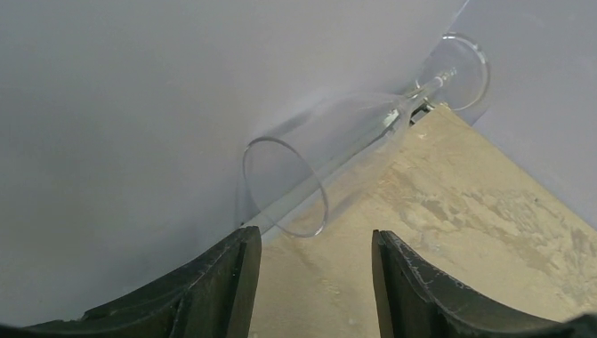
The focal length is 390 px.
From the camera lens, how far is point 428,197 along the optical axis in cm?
24.8

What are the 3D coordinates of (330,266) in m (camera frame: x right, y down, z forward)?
(0.017, 0.050, 0.197)

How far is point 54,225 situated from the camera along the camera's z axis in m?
0.124

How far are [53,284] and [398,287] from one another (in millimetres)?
121

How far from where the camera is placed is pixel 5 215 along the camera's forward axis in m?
0.109

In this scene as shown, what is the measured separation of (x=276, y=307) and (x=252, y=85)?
0.326ft

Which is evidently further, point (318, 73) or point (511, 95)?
point (511, 95)

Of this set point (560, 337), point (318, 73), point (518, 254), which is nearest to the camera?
point (560, 337)

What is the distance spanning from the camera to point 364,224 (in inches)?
8.65

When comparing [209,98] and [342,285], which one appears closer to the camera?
[209,98]

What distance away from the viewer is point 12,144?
9.7 centimetres

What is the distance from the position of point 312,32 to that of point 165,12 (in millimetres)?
74

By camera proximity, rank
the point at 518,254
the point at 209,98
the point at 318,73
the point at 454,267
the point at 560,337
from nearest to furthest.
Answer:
the point at 560,337
the point at 209,98
the point at 318,73
the point at 454,267
the point at 518,254

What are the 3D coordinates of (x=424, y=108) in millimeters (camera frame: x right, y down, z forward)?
(105, -50, 311)

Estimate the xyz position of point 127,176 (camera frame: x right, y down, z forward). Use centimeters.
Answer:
(-5.7, 0.3, 13.5)

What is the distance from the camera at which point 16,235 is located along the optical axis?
0.116 meters

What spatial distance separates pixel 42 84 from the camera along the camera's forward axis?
9.1cm

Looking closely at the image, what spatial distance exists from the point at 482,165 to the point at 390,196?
99 millimetres

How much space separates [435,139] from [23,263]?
256mm

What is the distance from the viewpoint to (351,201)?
8.96 inches

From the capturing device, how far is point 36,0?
78 millimetres

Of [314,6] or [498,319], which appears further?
[314,6]

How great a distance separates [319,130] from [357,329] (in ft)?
0.353
